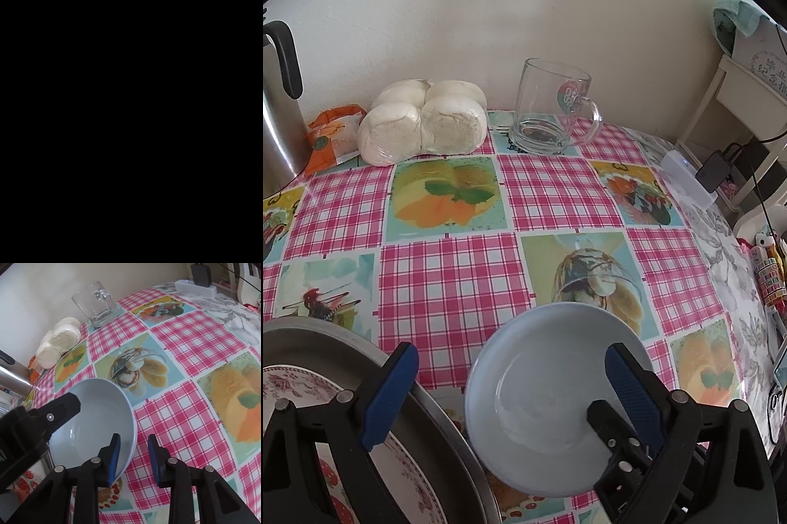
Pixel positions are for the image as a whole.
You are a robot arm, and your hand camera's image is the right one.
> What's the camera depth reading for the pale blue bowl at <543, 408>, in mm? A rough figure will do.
136mm
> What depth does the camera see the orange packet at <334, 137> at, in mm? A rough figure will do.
206mm
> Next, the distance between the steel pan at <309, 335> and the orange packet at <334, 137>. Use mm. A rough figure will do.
248mm
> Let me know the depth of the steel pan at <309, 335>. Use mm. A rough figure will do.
100mm
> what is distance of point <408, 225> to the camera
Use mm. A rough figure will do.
208mm
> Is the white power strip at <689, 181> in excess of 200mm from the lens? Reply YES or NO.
YES
